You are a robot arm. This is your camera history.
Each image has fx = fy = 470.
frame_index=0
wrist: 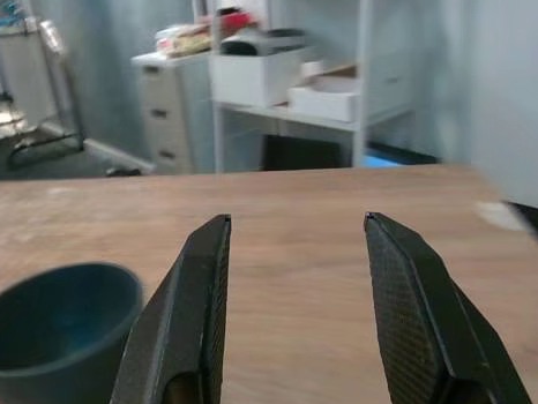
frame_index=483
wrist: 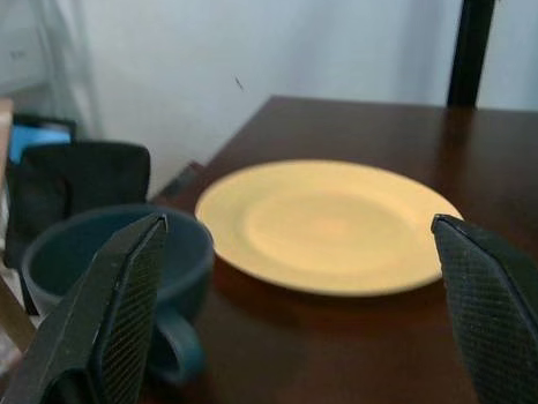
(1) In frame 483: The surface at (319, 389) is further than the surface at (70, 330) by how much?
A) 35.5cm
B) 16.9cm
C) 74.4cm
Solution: B)
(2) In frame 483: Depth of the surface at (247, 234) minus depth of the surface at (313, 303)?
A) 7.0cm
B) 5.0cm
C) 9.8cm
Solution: A)
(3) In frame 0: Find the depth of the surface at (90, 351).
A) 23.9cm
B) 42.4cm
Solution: A)
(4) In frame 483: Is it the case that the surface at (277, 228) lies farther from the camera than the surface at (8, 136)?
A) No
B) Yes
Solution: A)
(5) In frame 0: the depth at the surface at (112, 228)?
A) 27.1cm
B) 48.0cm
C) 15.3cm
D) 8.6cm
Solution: B)
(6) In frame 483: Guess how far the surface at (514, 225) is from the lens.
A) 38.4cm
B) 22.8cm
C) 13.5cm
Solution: A)
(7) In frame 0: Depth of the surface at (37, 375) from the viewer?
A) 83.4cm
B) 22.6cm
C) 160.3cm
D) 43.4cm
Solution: B)
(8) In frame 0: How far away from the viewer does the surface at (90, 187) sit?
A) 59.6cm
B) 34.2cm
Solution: A)
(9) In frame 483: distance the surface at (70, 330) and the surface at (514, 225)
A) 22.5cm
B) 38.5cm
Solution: B)
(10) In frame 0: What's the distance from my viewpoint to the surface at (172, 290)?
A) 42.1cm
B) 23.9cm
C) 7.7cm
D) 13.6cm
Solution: C)
